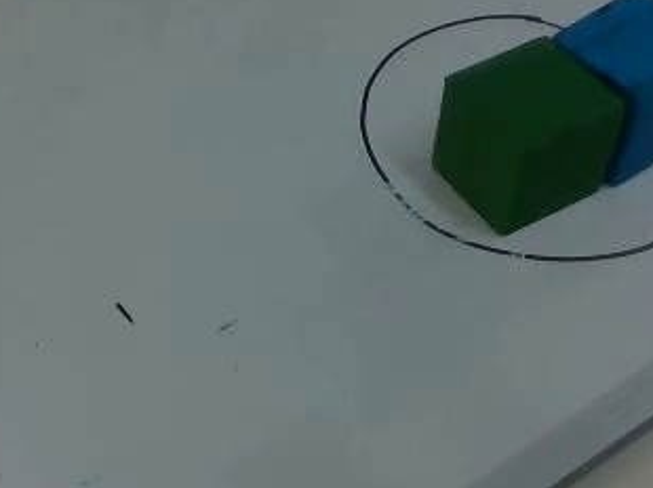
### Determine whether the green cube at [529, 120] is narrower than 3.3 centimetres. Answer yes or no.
No

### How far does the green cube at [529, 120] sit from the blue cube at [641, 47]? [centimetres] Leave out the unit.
6.3

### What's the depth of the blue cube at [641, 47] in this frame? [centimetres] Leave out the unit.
51.5

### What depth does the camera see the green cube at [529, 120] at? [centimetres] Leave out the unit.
49.1

